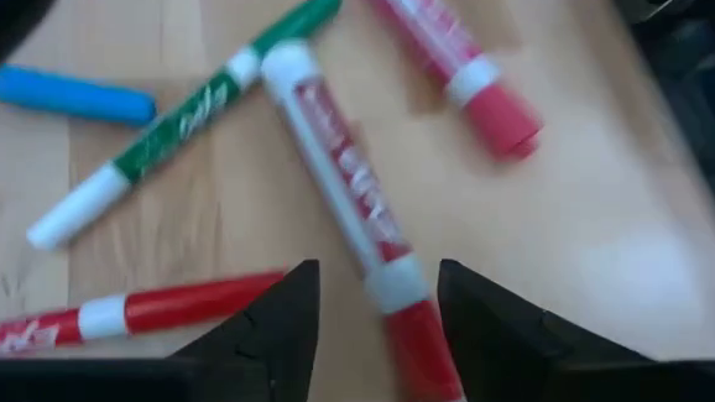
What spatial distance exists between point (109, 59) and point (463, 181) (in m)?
0.135

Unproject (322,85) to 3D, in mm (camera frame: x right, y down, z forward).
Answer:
(-12, -39, 136)

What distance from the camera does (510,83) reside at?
168mm

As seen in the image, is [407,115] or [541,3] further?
[541,3]

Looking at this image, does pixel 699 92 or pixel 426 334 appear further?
pixel 699 92

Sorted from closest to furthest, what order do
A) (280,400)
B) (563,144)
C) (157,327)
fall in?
(280,400)
(157,327)
(563,144)

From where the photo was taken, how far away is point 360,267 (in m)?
0.131

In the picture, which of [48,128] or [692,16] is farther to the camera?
[692,16]

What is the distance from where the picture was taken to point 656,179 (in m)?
0.164

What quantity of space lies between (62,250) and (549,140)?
0.578 feet

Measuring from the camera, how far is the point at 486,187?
15.0cm

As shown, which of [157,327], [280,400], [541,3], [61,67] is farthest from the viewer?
[541,3]

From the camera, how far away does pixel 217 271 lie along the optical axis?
0.403 feet

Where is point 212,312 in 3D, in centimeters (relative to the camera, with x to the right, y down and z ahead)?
(-4.2, 3.2, 11.4)

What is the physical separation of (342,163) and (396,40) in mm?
71

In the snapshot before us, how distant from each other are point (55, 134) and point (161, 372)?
0.131 m

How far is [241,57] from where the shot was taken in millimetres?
139

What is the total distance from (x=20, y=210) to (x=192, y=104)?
0.062m

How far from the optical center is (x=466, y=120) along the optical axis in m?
0.157

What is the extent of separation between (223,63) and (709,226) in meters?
0.199

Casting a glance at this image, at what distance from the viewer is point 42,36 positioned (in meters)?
0.140

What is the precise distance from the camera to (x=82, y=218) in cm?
11.8

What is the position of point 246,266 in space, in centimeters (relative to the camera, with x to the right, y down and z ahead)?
(-3.5, 2.1, 12.5)
